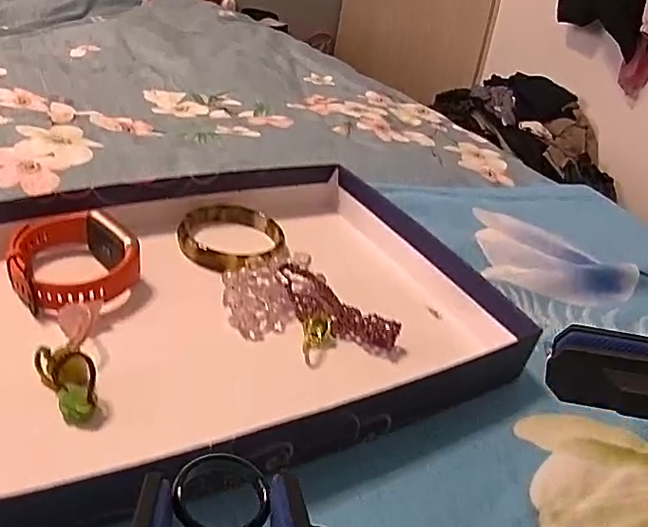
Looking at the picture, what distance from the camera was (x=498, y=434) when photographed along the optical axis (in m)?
0.257

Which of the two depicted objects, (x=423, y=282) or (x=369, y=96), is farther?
(x=369, y=96)

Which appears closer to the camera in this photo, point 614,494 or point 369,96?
point 614,494

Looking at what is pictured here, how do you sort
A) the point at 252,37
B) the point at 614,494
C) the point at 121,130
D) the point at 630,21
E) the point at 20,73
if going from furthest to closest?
the point at 630,21
the point at 252,37
the point at 20,73
the point at 121,130
the point at 614,494

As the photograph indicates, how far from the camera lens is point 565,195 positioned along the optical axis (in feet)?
1.864

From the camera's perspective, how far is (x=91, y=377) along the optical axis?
0.207 meters

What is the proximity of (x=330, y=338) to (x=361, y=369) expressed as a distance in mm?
24

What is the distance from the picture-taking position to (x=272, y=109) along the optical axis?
89.5 centimetres

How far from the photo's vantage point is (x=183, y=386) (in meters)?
0.236

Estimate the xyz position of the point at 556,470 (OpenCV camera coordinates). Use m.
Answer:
(0.111, 0.090, 0.244)

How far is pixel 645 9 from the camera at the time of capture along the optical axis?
1304mm

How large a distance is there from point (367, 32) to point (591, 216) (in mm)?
2218

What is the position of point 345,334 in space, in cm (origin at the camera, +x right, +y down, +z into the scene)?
(1.1, 3.5, 29.0)

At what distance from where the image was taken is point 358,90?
1.067 m

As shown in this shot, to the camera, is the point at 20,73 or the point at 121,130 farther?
the point at 20,73

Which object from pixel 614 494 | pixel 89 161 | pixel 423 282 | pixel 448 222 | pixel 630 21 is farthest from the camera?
pixel 630 21

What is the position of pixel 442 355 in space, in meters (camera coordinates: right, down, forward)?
(0.062, 0.046, 0.296)

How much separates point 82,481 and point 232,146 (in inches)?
21.93

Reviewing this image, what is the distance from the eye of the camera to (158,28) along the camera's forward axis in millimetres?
1270

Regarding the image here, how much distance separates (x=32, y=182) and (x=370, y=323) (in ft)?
1.149

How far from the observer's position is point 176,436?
21.3 cm

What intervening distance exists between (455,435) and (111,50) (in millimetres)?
1056

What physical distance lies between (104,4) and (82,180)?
1308mm
